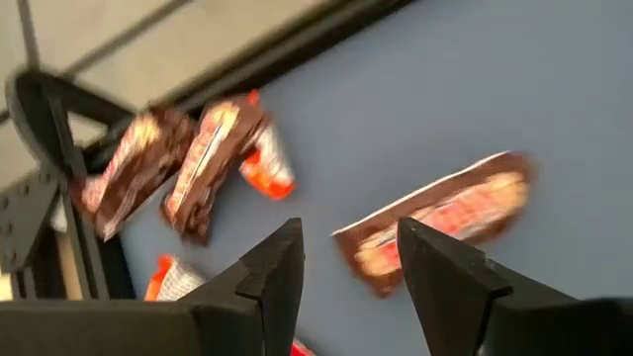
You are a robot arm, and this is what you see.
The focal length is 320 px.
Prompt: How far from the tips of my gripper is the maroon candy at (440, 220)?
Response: Estimated at 2.1 inches.

